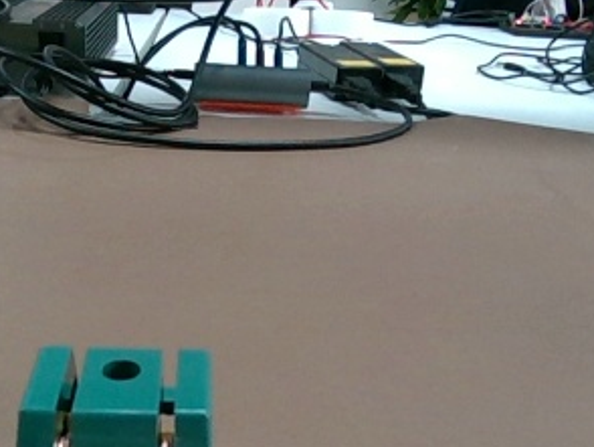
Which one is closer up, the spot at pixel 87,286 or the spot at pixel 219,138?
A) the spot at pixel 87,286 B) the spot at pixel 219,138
A)
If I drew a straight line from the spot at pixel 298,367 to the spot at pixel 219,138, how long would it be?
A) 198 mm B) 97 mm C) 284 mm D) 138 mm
C)
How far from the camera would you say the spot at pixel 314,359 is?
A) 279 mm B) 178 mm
A)
